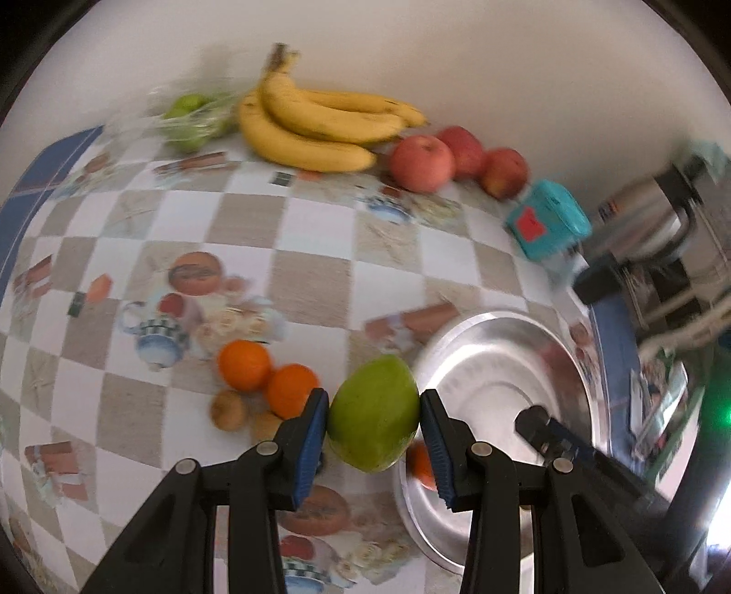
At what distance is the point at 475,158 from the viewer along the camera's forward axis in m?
0.294

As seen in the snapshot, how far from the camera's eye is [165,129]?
0.181 meters

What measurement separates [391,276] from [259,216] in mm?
130

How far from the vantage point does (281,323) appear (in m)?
0.199

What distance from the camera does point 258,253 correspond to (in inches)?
8.35

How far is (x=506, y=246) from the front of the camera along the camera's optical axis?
308 millimetres

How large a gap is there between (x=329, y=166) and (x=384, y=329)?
6.91 inches

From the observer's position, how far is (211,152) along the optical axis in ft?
0.799

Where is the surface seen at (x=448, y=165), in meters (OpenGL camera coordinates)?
(0.083, 0.167, -0.259)

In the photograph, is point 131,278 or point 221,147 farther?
point 221,147

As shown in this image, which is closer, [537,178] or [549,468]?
[549,468]

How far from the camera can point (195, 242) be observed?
200 millimetres

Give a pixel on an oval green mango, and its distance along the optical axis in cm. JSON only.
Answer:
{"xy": [373, 414], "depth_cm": 10.4}

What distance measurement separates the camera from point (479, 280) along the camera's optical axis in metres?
0.270

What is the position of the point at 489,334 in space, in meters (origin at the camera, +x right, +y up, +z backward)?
(0.104, -0.011, -0.230)

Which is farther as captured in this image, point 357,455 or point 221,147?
point 221,147

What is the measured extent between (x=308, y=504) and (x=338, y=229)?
223mm

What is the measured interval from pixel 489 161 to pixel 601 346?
30.9 cm
